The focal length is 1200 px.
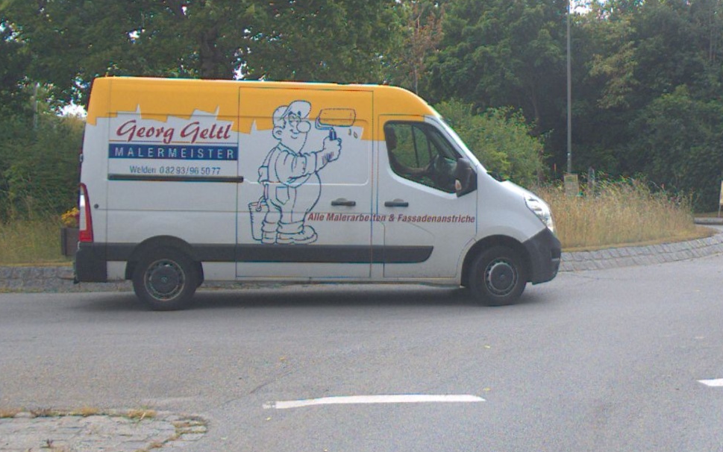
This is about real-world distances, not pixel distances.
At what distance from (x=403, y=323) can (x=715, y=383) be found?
4063mm

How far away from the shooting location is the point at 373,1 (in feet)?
67.4

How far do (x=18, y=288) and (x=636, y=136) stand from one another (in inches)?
1364

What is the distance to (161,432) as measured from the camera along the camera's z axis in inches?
297

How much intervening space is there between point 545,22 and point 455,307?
37690mm

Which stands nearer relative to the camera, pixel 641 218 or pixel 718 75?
pixel 641 218

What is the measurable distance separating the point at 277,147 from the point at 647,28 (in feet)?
121

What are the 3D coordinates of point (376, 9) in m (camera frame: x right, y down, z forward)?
(0.26, -3.53, 20.54)

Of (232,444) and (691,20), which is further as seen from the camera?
(691,20)

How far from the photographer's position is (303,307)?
44.5 feet

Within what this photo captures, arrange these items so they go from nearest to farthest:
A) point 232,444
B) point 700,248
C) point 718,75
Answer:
point 232,444 < point 700,248 < point 718,75

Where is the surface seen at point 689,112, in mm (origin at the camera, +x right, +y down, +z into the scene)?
(12078, -3992, 43353)

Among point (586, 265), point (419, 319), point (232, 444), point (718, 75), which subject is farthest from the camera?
point (718, 75)

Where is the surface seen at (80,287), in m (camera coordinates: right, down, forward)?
(-3.54, 0.74, 15.90)

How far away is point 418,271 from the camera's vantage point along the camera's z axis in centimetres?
1359

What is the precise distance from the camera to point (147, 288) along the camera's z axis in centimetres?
1345

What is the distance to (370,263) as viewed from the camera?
13530mm

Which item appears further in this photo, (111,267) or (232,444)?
(111,267)

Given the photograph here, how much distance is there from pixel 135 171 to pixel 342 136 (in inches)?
88.5

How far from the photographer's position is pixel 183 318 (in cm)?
1289

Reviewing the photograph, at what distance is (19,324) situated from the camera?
12.7 meters

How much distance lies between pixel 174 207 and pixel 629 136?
3711cm

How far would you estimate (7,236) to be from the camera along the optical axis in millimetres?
19081
